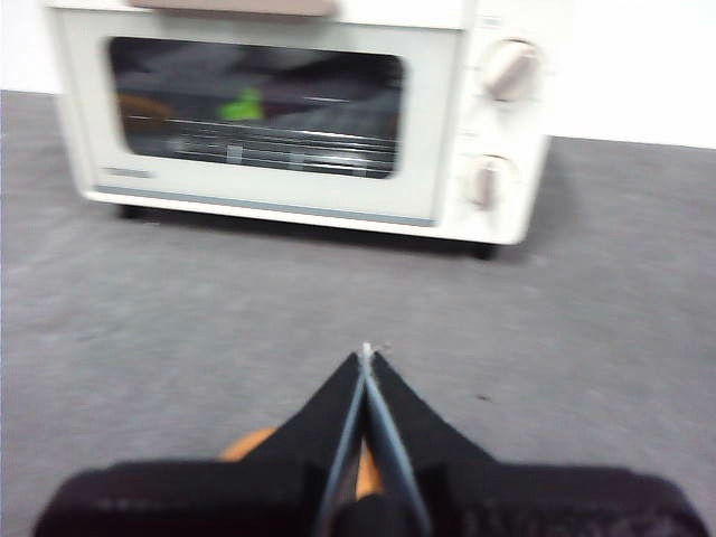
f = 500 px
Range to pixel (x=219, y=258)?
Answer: It's roughly 40.7 centimeters from the lens.
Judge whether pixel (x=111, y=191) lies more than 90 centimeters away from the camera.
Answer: No
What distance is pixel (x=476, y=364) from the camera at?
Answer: It's 31.8 centimeters away.
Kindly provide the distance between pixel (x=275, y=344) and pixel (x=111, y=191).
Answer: My estimate is 21.7 centimeters.
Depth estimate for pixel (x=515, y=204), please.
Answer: Its depth is about 37.4 centimeters.
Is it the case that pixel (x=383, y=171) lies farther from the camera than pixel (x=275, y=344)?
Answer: Yes
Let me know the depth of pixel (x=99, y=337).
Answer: Maybe 32.2 centimeters.
